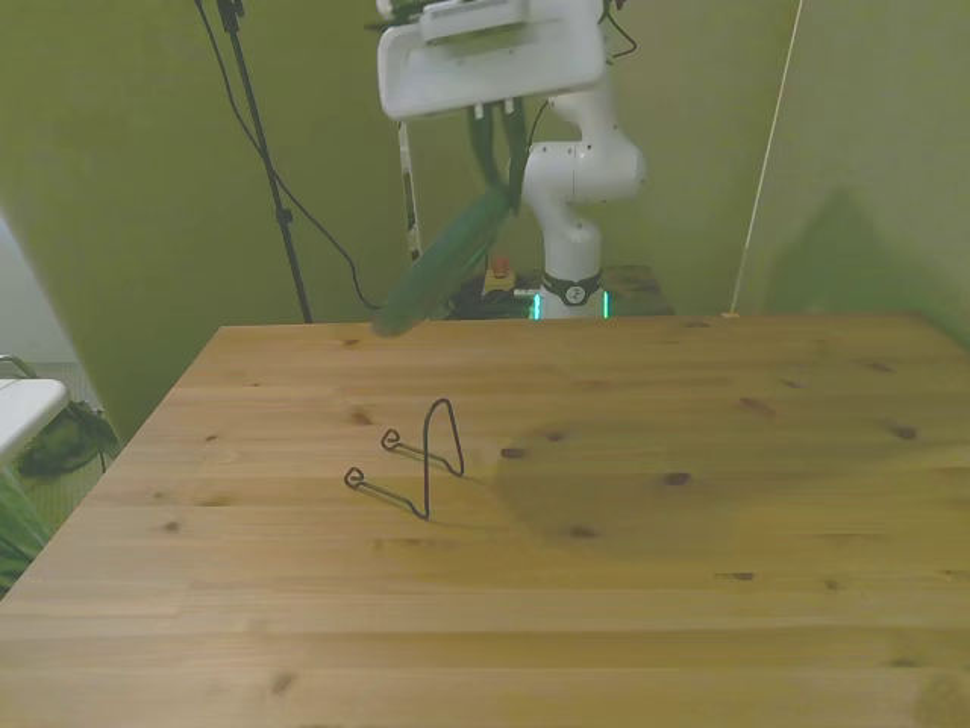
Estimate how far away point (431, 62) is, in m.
0.519
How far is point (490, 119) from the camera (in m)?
0.528
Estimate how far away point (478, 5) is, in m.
0.490
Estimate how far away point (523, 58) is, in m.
0.505
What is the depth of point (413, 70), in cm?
52.3
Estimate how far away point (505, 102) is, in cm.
52.2
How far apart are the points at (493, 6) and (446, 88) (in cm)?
7.4
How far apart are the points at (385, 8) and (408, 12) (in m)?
0.019
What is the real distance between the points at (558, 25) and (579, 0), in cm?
2.4
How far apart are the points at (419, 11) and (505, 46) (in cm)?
7.9
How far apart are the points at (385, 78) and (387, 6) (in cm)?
5.4
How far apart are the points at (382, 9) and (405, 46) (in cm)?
3.2
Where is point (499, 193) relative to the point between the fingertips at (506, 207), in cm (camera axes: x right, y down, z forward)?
-0.7, -0.9, -1.2
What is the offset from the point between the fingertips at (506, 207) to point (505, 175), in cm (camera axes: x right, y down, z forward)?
-0.2, -2.4, -1.7
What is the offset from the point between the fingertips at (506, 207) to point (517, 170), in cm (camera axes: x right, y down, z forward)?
0.9, -2.9, -1.4
